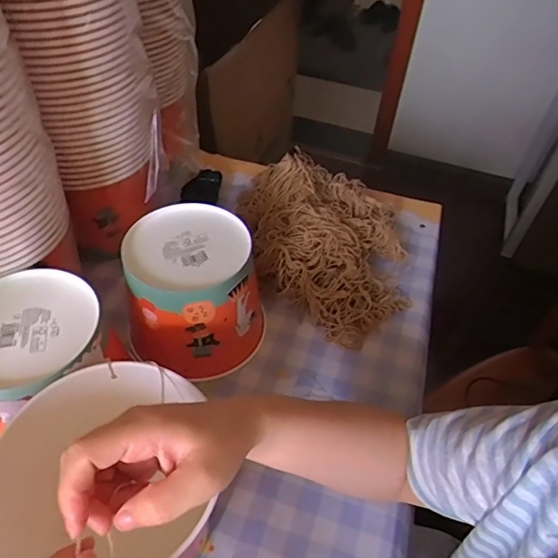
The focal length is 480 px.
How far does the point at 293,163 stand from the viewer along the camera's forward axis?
713 mm

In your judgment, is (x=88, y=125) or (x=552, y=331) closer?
(x=88, y=125)

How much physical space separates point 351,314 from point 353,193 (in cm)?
21.4

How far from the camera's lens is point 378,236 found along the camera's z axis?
68.9cm

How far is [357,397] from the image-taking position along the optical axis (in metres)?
0.539

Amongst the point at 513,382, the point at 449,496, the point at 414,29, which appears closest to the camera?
the point at 449,496

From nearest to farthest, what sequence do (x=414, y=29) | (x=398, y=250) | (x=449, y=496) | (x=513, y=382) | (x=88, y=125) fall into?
(x=449, y=496) → (x=88, y=125) → (x=398, y=250) → (x=513, y=382) → (x=414, y=29)

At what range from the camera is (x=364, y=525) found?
446 millimetres

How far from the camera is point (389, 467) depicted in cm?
39.3

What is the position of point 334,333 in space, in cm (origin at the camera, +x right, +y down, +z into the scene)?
(6.8, 6.7, 58.6)

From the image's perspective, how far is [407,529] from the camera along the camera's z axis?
0.460 metres

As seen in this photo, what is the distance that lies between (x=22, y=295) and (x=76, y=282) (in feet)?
0.161

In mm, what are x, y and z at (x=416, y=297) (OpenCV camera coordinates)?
(187, 26, 654)

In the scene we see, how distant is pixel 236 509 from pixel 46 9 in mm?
481

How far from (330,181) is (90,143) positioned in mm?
357

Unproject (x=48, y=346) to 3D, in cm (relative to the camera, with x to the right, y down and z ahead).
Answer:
(-19.9, 5.8, 41.5)

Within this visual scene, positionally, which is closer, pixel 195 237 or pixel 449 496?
pixel 449 496

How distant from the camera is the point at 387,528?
446mm

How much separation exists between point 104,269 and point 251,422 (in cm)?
40.9

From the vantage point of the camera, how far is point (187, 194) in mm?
791

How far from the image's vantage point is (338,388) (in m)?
0.544

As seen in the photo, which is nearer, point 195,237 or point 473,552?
point 473,552

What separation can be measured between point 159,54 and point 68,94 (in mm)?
196
